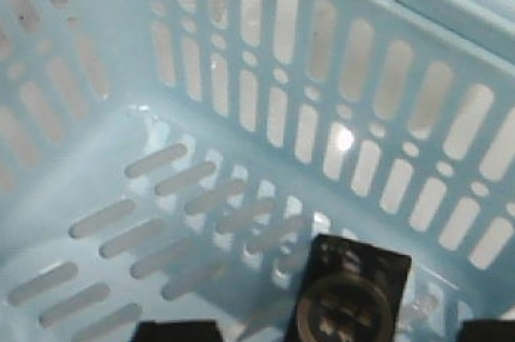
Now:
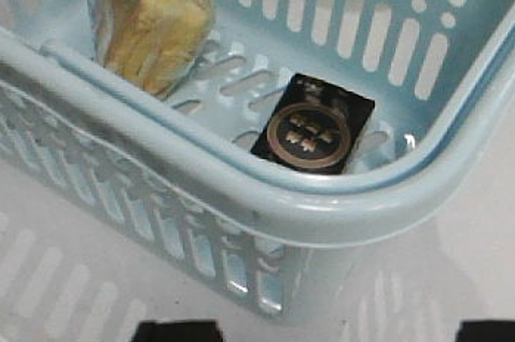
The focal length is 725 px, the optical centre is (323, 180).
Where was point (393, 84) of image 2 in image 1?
[444, 247]
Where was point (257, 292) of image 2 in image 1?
out of view
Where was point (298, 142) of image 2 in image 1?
[334, 332]
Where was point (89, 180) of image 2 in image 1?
out of view
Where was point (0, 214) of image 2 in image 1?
out of view
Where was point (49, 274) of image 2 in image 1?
out of view
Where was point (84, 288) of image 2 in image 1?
out of view
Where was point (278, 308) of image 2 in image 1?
out of view
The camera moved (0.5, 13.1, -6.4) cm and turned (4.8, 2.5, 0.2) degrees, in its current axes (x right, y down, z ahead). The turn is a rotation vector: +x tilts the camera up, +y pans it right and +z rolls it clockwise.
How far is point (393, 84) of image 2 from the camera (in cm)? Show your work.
Match in image 1: (444, 247)
Lens distortion: small
With the camera's turn undone = (444, 247) rotated by (-4.8, -2.5, -0.2) degrees = (413, 308)
Parallax in y = 308 - 84 = 224 px
Pixels from centre = 308 - 180 = 128 px
Depth = (focal length · move down - pixels from centre · move ahead) / parallax = (725 · 13.1 - 128 · (-6.4)) / 224 = (9497.5 - (-819.2)) / 224 = 10316.7 / 224 = 46.1 cm
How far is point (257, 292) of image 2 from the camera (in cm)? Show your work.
Match in image 1: out of view, so can't triangulate
Depth ≈ 35.2 cm
